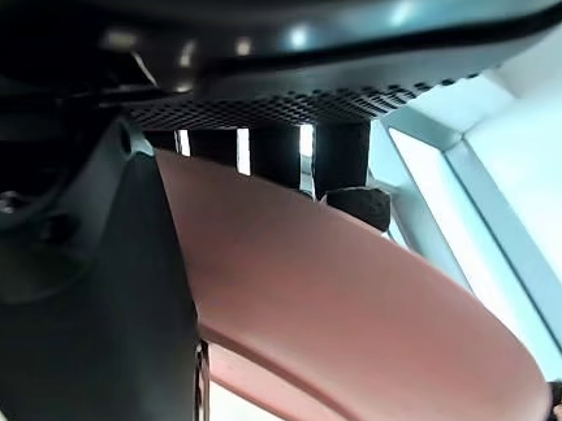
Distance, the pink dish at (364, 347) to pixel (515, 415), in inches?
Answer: Just about 2 inches.
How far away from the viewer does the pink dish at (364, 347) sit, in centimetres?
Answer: Its depth is about 9 centimetres.
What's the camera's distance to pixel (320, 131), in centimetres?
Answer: It's roughly 11 centimetres from the lens.
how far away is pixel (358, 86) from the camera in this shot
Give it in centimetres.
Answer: Pixel (358, 86) sits about 7 centimetres away.
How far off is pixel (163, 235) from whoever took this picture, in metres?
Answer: I'd say 0.06 metres.
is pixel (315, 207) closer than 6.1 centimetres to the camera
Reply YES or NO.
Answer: NO
